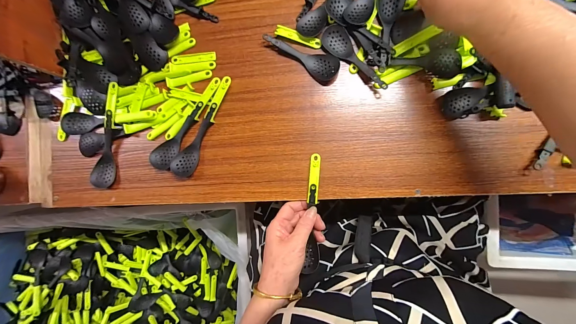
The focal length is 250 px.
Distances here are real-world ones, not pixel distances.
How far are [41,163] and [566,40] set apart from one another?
2.426 ft

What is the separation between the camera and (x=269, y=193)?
399 millimetres

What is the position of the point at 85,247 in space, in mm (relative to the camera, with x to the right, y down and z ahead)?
(-618, 260, 768)

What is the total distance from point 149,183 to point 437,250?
510mm

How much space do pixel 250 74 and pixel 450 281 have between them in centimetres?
37.9

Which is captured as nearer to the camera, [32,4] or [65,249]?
[32,4]

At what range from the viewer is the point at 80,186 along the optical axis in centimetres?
44.7

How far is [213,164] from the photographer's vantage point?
1.353 ft

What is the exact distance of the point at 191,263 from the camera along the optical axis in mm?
764

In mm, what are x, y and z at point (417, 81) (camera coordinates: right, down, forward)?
(197, -122, 383)

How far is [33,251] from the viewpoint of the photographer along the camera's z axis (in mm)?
764

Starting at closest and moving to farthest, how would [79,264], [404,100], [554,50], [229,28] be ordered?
[554,50] → [404,100] → [229,28] → [79,264]

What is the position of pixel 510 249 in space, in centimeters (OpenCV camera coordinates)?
(50.3, 19.8, 56.8)

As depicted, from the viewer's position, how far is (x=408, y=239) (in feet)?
1.393

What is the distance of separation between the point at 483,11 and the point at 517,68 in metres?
0.068

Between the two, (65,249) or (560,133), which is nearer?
(560,133)

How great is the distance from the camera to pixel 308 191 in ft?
1.273

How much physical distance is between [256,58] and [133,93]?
0.218 metres

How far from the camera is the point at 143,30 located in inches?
16.51

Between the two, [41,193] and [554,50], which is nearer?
[554,50]

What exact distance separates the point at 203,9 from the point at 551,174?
22.97 inches

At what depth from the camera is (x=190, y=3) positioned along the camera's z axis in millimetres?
424

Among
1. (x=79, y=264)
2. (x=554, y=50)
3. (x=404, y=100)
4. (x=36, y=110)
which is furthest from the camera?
(x=79, y=264)
